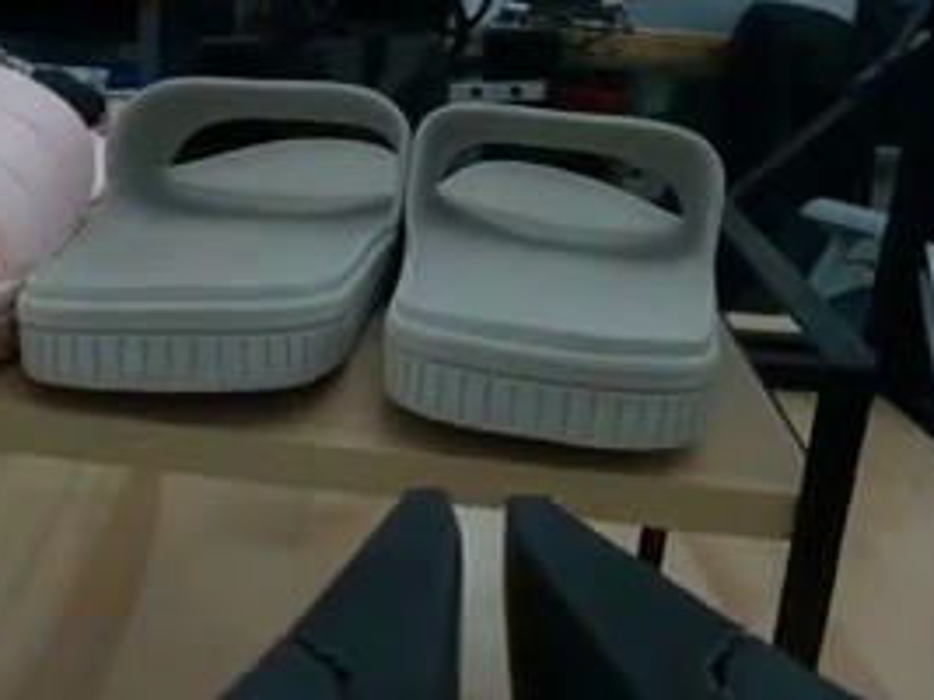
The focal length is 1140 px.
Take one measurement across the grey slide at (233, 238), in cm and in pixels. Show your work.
True size ~ 8.7 cm
Opposite edges: (82, 231), (393, 246)
Size in pixels = sqrt((393 - 82)**2 + (246 - 231)**2) = 311 px
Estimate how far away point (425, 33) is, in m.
0.592
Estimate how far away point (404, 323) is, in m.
0.258
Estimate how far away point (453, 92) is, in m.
0.586
